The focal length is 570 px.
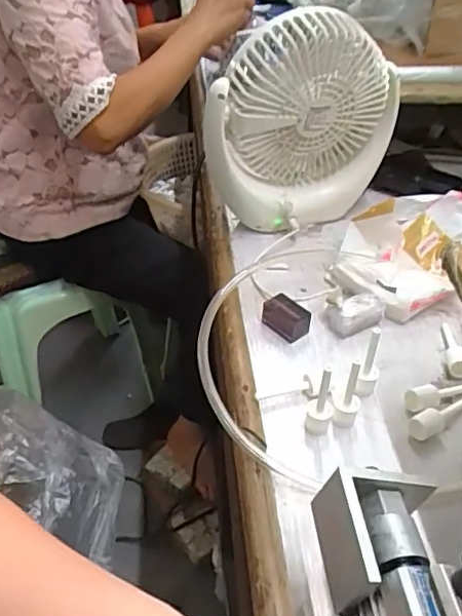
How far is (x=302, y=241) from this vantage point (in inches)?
24.62

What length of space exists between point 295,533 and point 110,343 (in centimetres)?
120.3

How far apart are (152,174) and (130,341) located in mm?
533

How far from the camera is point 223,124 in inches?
21.97

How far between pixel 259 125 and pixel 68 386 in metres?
1.16

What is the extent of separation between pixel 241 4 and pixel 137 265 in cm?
42.5

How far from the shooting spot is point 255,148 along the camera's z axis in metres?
0.58

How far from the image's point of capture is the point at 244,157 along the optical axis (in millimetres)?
586

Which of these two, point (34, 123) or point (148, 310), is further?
point (148, 310)

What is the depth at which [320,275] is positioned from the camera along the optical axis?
57.2 cm

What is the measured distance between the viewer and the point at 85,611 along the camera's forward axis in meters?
0.20

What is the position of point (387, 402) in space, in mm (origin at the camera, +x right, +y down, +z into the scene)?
(124, 75, 454)

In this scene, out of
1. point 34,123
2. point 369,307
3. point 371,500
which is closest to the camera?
point 371,500

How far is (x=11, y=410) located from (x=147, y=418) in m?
0.41

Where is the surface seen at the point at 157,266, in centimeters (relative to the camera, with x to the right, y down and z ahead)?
(-12.3, -7.0, 96.6)

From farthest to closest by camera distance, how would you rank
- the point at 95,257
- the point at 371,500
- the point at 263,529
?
the point at 95,257
the point at 263,529
the point at 371,500

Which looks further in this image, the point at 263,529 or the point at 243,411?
the point at 243,411

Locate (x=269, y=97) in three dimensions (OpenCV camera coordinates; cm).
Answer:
(3.6, -19.9, 54.1)

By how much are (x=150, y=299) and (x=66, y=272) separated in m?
0.15

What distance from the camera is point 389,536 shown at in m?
0.29

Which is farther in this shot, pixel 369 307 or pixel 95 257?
pixel 95 257

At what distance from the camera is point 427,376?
0.48 meters

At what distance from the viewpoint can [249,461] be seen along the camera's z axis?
400 millimetres
